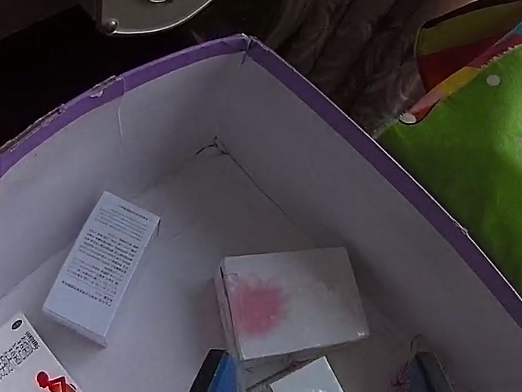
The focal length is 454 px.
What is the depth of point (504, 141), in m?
0.267
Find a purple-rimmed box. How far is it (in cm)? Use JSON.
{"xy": [426, 205], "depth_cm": 25.4}
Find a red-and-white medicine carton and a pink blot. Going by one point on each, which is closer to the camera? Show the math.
Red-and-white medicine carton: at (31, 390), depth ≈ 19.6 cm
Pink blot: at (259, 306), depth ≈ 27.3 cm
Depths: 19.6 < 27.3
Closer: red-and-white medicine carton
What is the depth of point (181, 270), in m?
0.298
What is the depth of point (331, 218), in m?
0.312
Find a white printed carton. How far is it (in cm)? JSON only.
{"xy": [100, 276], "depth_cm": 23.9}
